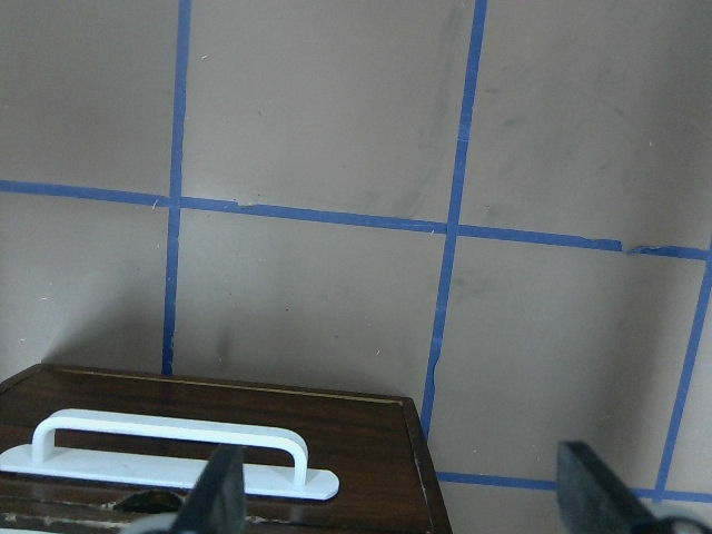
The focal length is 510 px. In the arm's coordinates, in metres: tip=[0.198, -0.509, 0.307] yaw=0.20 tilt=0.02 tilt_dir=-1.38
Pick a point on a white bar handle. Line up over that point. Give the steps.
White bar handle: at (285, 439)
Where the gripper would land: (372, 292)
Offset right in the picture ≈ -0.059 m
Offset up in the picture ≈ -0.065 m
Picture right, in the arm's axes = (cos(yaw), sin(yaw)) = (cos(0.20), sin(0.20)) = (0.980, 0.199)
Picture up, in the arm's axes = (-sin(yaw), cos(yaw)) = (-0.199, 0.980)
Move = offset right × picture right + offset up × picture up = -0.059 × (0.980, 0.199) + (-0.065) × (-0.199, 0.980) = (-0.045, -0.075) m
Goal = tip + move = (0.198, -0.509) + (-0.045, -0.075) = (0.153, -0.584) m
Distance to move = √((-0.045)² + (-0.075)²) = 0.087 m
Lined up before moving (within 0.02 m)? 0.087 ≥ 0.02, so no
